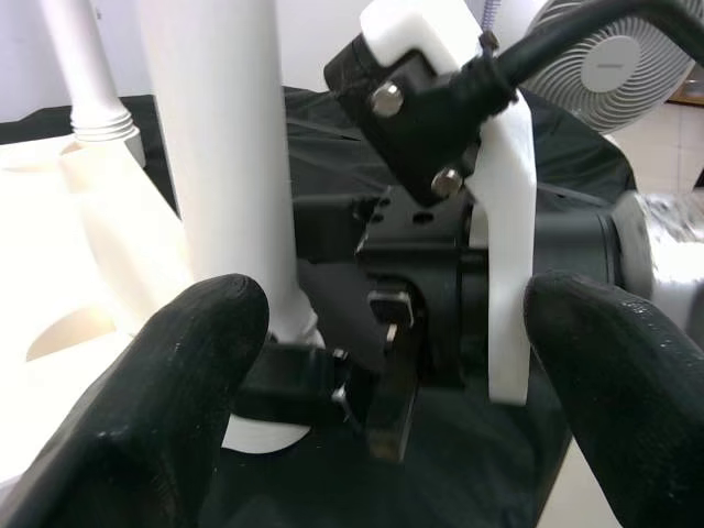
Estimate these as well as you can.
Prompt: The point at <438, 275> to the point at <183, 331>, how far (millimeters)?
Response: 70 mm.

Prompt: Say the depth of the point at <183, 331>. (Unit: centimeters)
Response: 7.1 cm.

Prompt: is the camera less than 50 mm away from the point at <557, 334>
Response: Nope.

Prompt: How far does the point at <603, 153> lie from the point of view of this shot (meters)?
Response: 0.534 m.

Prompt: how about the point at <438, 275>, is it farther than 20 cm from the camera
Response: Nope.

